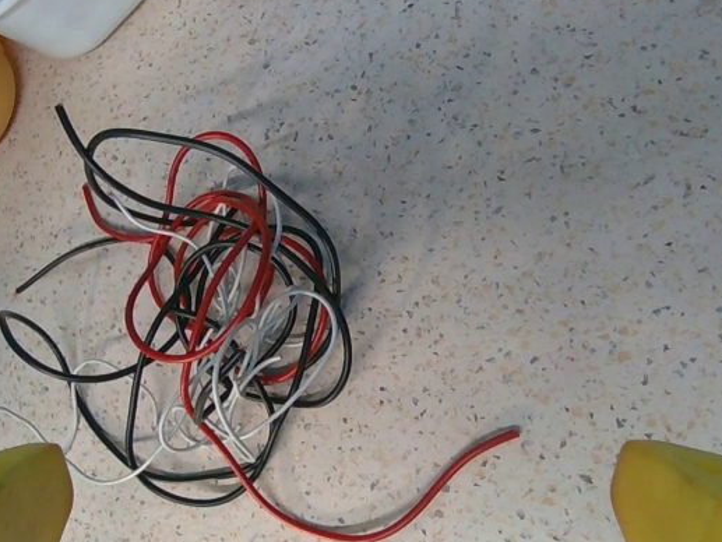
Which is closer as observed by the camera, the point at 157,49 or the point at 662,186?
the point at 662,186

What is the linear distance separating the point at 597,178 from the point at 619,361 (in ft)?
0.220

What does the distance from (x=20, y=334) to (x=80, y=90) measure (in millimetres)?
148

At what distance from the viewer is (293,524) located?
0.229 m

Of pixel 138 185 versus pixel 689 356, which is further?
pixel 138 185

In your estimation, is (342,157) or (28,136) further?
(28,136)

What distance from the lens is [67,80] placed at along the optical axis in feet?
1.048

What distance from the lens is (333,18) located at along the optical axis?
10.12 inches

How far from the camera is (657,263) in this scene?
0.642ft

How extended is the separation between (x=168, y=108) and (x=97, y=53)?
72 mm

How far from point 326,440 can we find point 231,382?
0.157ft

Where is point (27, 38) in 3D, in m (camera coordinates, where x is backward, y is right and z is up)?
(-0.282, -0.180, 0.125)

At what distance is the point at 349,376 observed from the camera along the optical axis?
0.757 feet

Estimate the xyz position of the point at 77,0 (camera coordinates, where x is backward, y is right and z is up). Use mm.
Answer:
(-271, -146, 139)

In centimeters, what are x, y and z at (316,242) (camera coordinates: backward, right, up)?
(-23.7, -2.0, 1.2)

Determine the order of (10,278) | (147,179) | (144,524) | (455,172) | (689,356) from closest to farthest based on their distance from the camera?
(689,356) → (455,172) → (144,524) → (147,179) → (10,278)

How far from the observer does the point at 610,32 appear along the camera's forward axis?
21.1 cm

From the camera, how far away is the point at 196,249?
24.3cm

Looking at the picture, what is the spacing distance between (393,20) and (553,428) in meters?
0.184

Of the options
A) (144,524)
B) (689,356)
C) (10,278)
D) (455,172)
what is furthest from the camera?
(10,278)

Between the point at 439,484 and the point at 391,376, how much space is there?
1.74 inches

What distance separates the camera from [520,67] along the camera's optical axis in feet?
0.728

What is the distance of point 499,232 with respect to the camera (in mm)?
217
